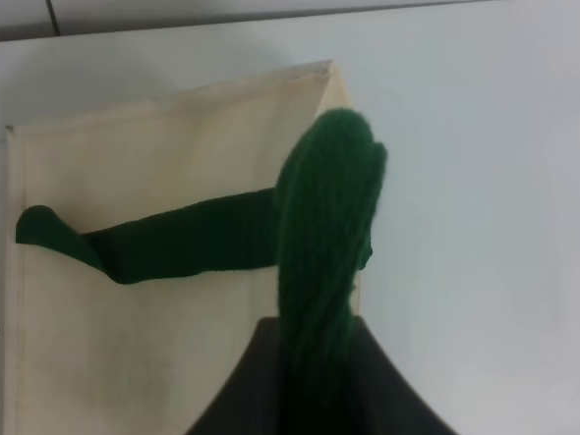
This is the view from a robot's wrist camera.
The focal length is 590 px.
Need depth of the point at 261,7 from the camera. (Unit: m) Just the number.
0.492

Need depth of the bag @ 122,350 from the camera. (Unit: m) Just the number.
0.400

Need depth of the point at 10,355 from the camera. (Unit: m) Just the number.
0.397

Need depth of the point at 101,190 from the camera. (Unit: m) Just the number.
0.417

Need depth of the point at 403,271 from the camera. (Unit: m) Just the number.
0.474

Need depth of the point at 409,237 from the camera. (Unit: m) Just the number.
0.479

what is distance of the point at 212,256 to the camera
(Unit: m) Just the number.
0.382

